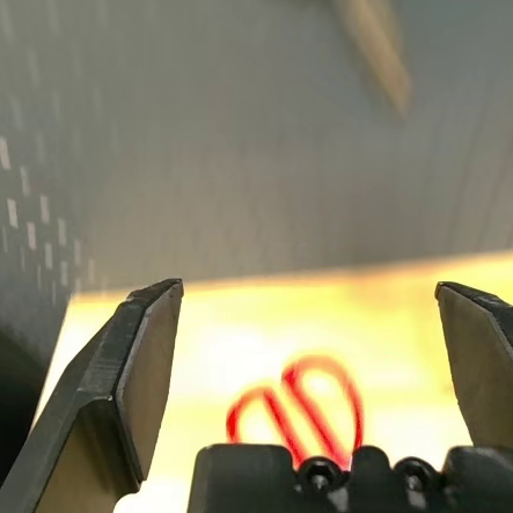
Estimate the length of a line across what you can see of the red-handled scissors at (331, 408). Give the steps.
Real size ≈ 3.9 cm
Edge pixels: (310, 421), (357, 392)
Size in the image = √((357 − 310)² + (421 − 392)²) = 55 px
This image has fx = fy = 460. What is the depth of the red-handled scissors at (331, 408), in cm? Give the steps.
Distance from the camera = focal length × real size / size in the image = 460 × 3.9 / 55 = 32.6 cm
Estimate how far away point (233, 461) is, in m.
0.062
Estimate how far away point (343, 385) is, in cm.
32.5
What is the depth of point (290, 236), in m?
0.342
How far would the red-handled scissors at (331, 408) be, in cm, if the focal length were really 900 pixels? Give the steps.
Distance from the camera = focal length × real size / size in the image = 900 × 3.9 / 55 = 63.8 cm
